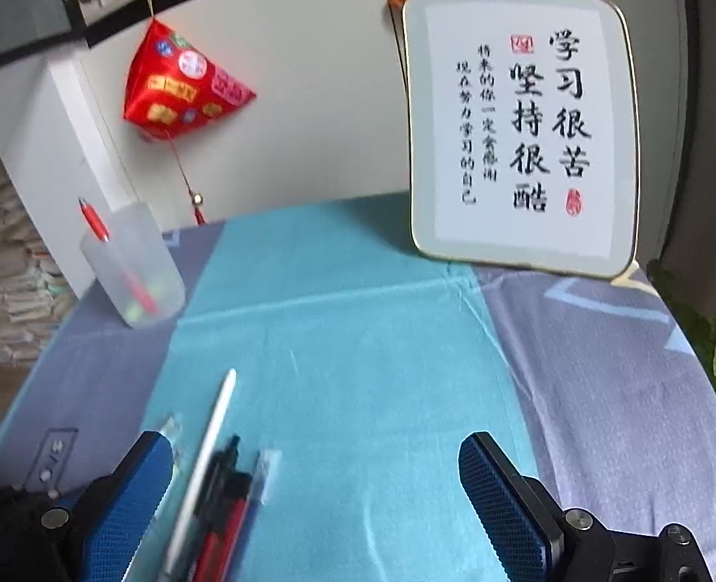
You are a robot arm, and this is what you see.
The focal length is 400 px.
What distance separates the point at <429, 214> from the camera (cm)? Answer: Roughly 32.6 centimeters.
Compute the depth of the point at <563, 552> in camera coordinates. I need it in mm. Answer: Roughly 60 millimeters.
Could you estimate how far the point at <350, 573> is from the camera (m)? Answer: Roughly 0.155 meters.
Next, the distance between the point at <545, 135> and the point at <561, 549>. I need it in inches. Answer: Roughly 11.6 inches.
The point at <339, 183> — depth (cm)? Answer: Roughly 66.3 centimeters.
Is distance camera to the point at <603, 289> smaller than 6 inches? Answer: Nope.
